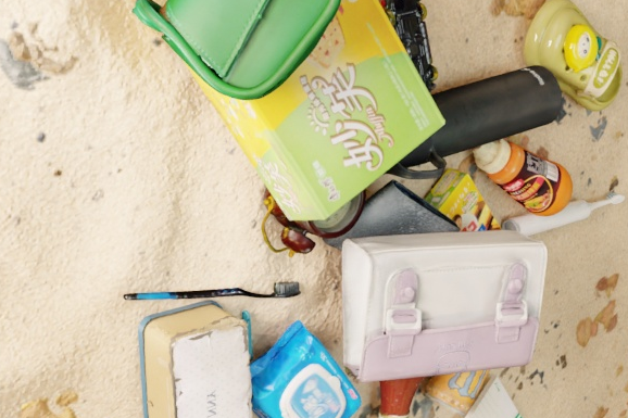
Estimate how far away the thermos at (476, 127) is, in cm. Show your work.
Edges: (389, 171), (561, 90)
Physical size across the view ~ 19.8 cm
Size in the image = sqrt((561 - 389)**2 + (171 - 90)**2) = 190 px
Focal length ~ 1000 px
Depth = focal length * physical size / size in the image = 1000 * 19.8 / 190 = 104.2 cm
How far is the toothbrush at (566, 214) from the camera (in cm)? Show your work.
Edges: (503, 229), (624, 196)
Physical size across the view ~ 15.7 cm
Size in the image = sqrt((624 - 503)**2 + (229 - 196)**2) = 125 px
Depth = focal length * physical size / size in the image = 1000 * 15.7 / 125 = 125.6 cm
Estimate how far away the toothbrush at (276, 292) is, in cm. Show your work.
Edges: (124, 299), (299, 287)
Physical size across the view ~ 16.3 cm
Size in the image = sqrt((299 - 124)**2 + (299 - 287)**2) = 175 px
Depth = focal length * physical size / size in the image = 1000 * 16.3 / 175 = 93.1 cm
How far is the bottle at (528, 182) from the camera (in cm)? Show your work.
Edges: (488, 142), (565, 207)
Physical size across the view ~ 11.4 cm
Size in the image = sqrt((565 - 488)**2 + (207 - 142)**2) = 101 px
Depth = focal length * physical size / size in the image = 1000 * 11.4 / 101 = 112.9 cm
